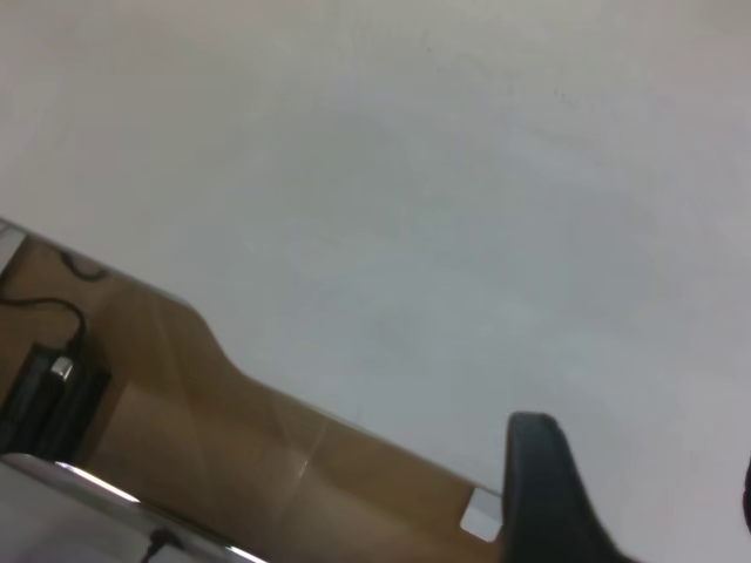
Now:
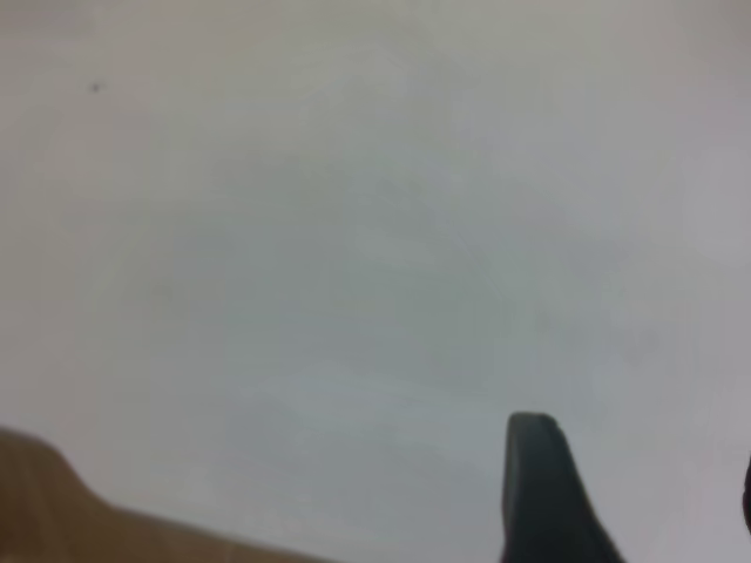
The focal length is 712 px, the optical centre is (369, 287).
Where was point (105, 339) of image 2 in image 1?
[256, 221]
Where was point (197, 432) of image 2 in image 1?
[334, 326]
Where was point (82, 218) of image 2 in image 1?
[245, 94]
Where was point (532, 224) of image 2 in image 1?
[722, 158]
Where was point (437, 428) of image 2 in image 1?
[576, 364]
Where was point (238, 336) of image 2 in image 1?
[385, 237]
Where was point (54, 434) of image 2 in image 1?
[202, 306]
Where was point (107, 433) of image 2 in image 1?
[250, 313]
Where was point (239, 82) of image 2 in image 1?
out of view
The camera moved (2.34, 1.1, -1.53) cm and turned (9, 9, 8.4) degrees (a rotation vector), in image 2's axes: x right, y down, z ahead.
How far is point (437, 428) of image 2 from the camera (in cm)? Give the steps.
In image 1: (576, 364)
Lens distortion: small
Corrected for the turn = (576, 364) rotated by (-9, -9, -8.4) degrees = (480, 452)
Disparity in x = 480 - 437 = 43 px
Pixels from centre = 480 - 369 = 111 px
Depth = (focal length * move right - pixels from centre * move ahead) / disparity = (712 * 2.34 - 111 * (-1.53)) / 43 = (1666.08 - (-169.83)) / 43 = 1835.91 / 43 = 42.7 cm
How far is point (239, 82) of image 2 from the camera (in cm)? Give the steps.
In image 1: out of view, so can't triangulate
Depth by eye ≈ 53.1 cm
